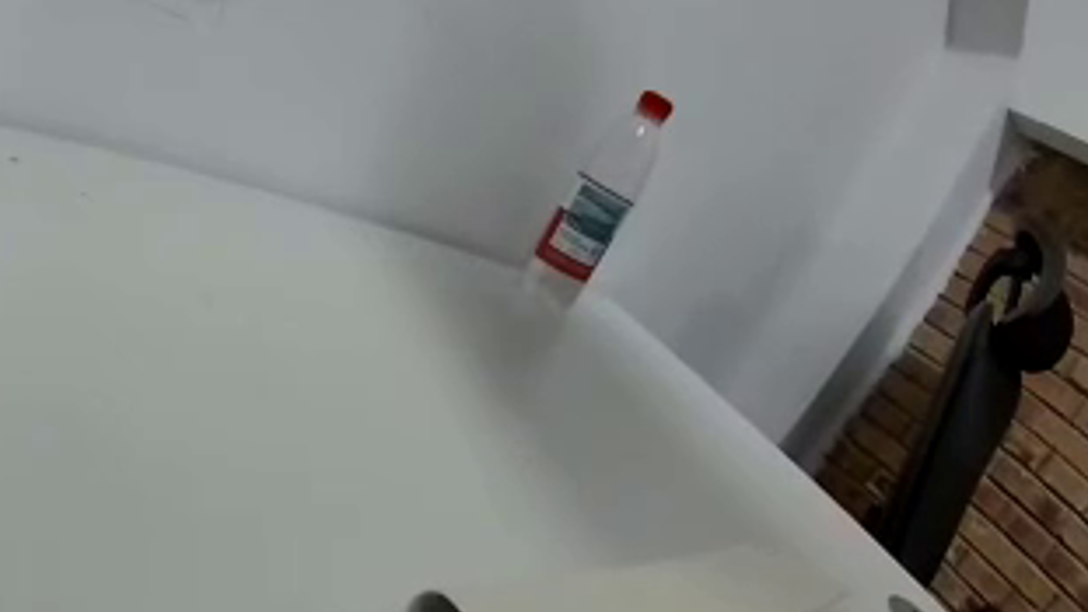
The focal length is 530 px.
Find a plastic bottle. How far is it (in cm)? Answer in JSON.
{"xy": [610, 180], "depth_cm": 47.9}
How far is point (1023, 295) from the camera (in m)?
0.581
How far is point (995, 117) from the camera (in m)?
0.736
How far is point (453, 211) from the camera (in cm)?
52.9
